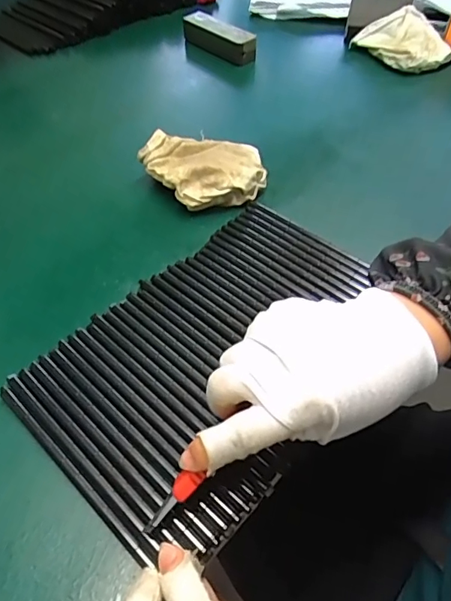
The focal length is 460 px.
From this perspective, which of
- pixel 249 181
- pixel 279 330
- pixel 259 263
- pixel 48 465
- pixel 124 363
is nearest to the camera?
pixel 279 330

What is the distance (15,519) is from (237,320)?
0.190 meters

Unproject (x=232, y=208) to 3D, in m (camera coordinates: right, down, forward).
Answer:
(0.006, -0.085, 0.427)

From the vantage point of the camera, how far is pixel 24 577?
0.830 feet

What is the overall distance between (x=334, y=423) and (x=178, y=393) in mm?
113

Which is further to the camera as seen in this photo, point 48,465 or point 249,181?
point 249,181

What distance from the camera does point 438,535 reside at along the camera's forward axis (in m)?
0.382

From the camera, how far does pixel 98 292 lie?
1.232 feet

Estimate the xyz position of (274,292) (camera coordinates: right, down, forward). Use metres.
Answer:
(0.038, -0.007, 0.358)

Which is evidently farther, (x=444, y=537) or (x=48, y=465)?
(x=444, y=537)

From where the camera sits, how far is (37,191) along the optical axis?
459 mm

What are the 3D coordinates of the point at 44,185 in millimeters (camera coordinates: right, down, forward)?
(-188, -119, 466)

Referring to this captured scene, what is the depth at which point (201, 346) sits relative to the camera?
331 mm

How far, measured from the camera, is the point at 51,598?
0.807 ft

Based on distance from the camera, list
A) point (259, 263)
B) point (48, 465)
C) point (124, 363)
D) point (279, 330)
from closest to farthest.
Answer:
point (279, 330)
point (48, 465)
point (124, 363)
point (259, 263)

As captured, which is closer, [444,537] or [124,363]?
[124,363]

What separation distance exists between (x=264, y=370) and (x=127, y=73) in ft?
1.834

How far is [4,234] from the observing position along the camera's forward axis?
16.60 inches

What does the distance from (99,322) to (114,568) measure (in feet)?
0.540

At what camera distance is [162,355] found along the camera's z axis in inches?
12.90

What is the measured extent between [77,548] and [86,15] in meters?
0.711

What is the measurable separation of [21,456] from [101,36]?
655 mm

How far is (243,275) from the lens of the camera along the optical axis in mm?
370
